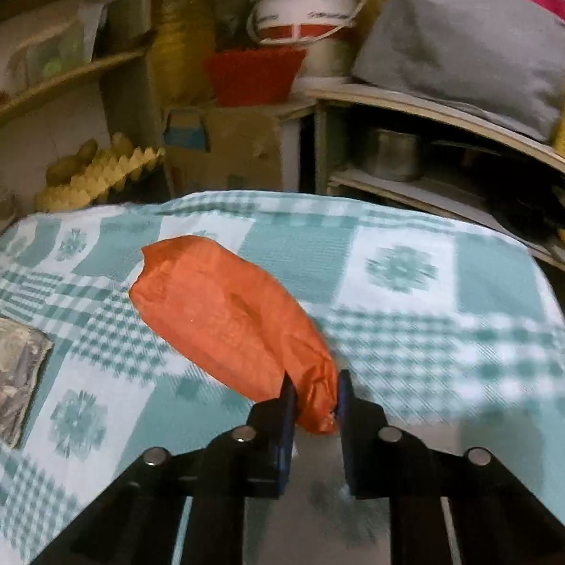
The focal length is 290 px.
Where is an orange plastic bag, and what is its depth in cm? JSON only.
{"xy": [218, 313], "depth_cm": 13.9}
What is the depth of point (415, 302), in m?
0.18
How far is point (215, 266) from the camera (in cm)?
14.8
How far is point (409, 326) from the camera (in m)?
0.17
